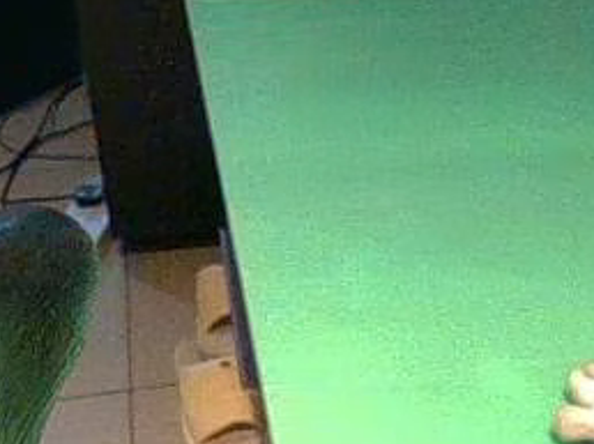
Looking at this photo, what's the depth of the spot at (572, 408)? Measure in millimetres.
379 millimetres
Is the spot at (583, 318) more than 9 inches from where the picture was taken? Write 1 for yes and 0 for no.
1
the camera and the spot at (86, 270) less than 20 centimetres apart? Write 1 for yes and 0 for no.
1
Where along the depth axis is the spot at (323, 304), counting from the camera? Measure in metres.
0.448 metres
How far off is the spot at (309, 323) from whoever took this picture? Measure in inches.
17.2 inches
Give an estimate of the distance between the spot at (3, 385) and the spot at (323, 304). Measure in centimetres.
36.9 centimetres
